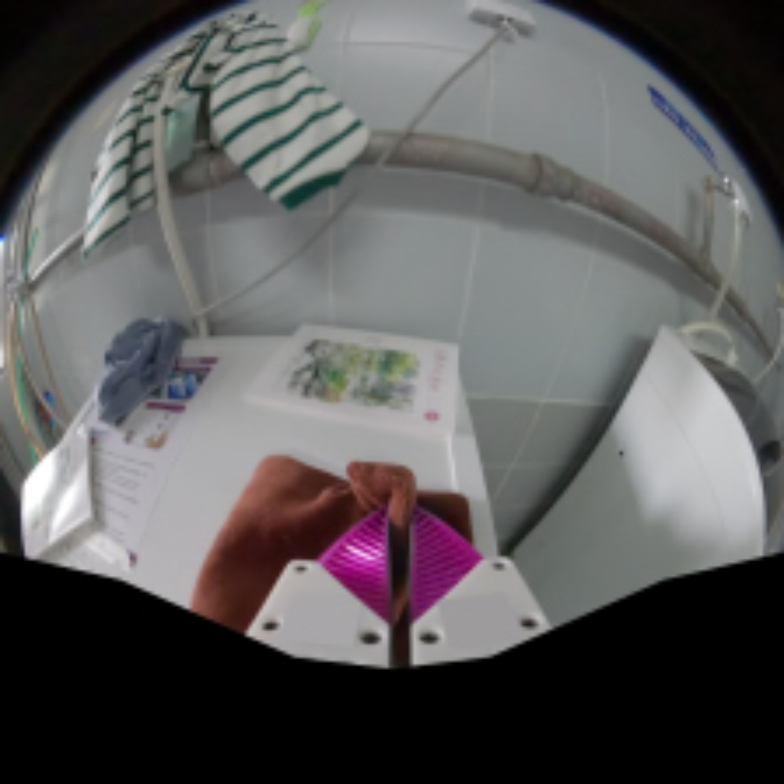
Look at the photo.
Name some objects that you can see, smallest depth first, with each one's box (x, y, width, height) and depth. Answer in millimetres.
- gray metal pipe: [32, 133, 742, 224]; 238 mm
- white illustrated book: [248, 326, 210, 108]; 359 mm

